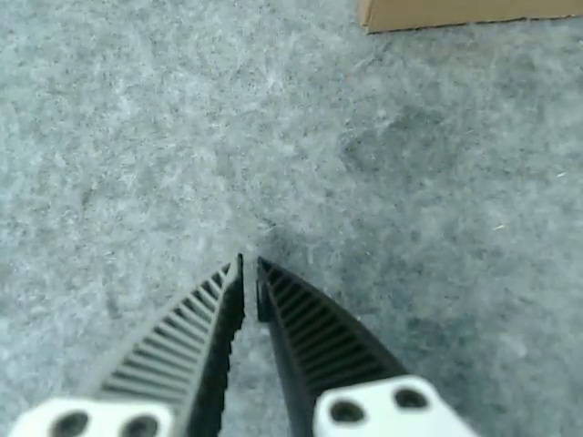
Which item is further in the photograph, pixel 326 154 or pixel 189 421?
pixel 326 154

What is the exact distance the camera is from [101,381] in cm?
8.5

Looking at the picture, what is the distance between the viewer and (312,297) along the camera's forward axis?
0.12 m

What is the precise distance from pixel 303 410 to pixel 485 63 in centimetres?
17.9

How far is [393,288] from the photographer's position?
17.0 centimetres

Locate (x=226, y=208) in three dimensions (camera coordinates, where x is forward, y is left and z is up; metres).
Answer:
(0.182, 0.029, 0.006)

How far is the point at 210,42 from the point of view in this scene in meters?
0.20

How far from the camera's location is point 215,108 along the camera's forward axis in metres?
0.19

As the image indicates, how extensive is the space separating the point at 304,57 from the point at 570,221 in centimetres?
13.8

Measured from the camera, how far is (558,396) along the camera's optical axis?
15.8 cm

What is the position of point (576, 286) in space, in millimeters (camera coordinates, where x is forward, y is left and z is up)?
(167, -116, -26)

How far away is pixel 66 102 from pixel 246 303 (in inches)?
5.10

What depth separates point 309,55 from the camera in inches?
7.75

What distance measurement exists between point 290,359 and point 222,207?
0.10m

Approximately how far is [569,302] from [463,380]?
5.4 cm

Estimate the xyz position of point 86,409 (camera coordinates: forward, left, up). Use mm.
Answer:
(72, 36, -33)

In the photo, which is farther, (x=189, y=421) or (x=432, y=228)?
(x=432, y=228)

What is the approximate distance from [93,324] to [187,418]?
0.385ft

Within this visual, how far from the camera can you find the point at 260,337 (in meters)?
0.17

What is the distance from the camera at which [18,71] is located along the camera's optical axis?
201 millimetres

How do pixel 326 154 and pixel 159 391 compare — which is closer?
pixel 159 391
